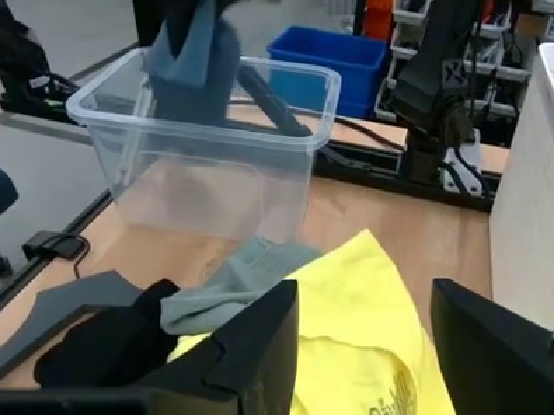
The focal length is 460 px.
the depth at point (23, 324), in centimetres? 41.4 centimetres
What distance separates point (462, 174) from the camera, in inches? 23.4 inches
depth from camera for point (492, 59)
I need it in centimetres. 205.6 centimetres
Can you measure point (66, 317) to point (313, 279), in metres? 0.229 metres
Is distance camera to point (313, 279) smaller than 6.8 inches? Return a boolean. False
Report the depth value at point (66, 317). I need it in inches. 16.7 inches
